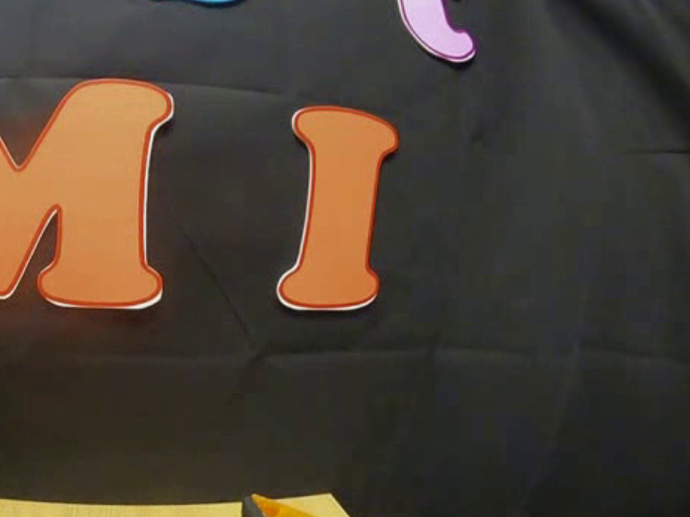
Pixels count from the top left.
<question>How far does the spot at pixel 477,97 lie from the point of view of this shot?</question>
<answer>686 millimeters</answer>
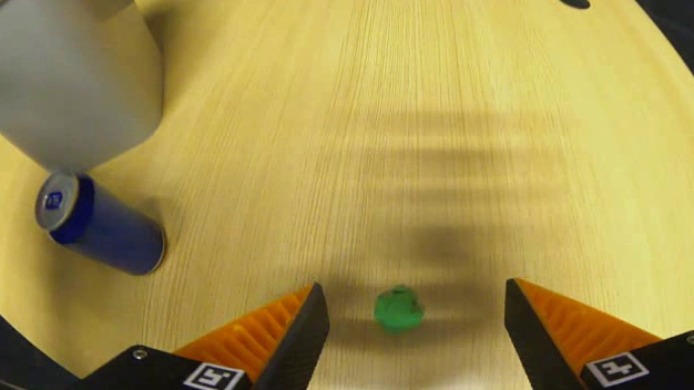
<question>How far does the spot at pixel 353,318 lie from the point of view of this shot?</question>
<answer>211 millimeters</answer>
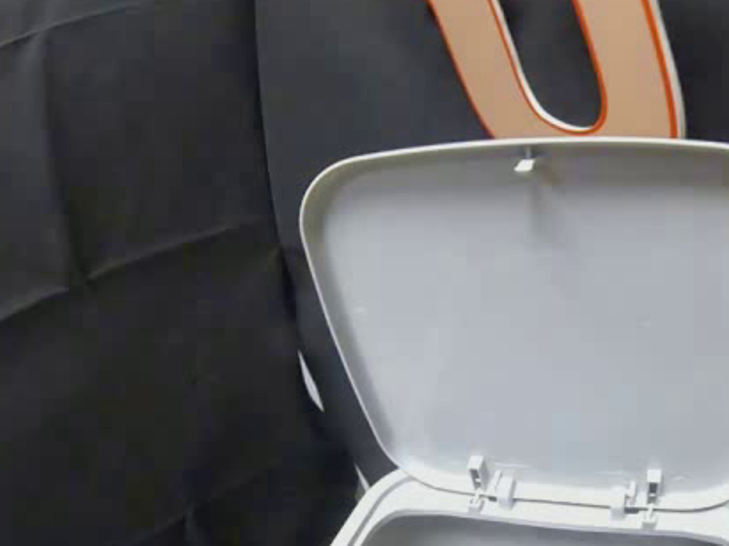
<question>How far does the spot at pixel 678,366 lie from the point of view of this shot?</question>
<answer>196 millimeters</answer>
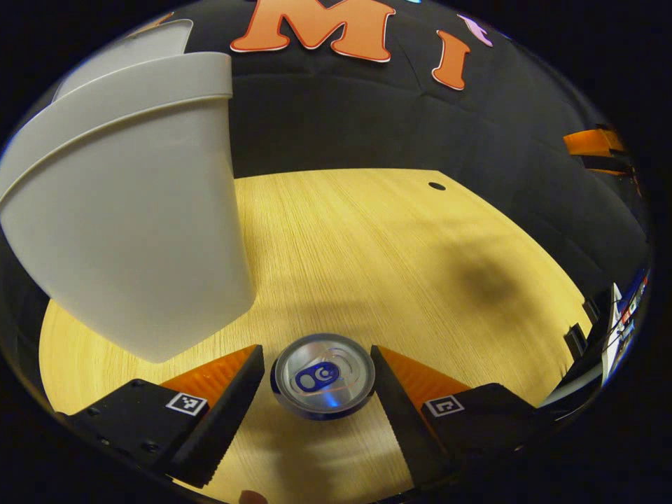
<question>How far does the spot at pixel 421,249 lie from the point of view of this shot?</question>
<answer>390 millimeters</answer>
